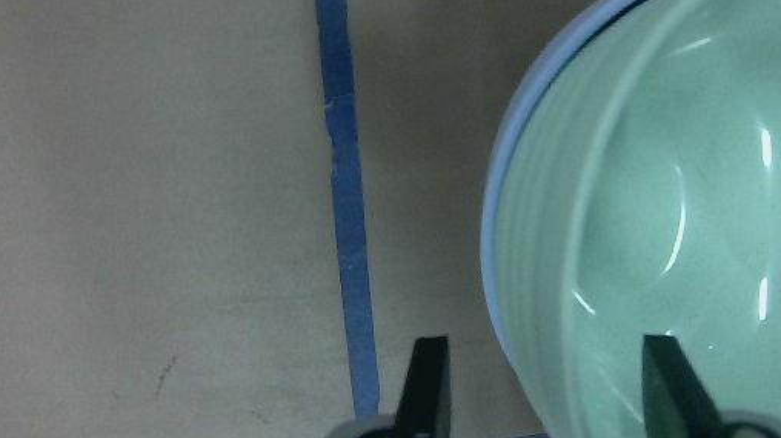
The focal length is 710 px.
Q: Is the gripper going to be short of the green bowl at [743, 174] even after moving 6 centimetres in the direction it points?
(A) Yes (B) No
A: A
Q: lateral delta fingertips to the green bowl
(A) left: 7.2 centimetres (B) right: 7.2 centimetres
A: B
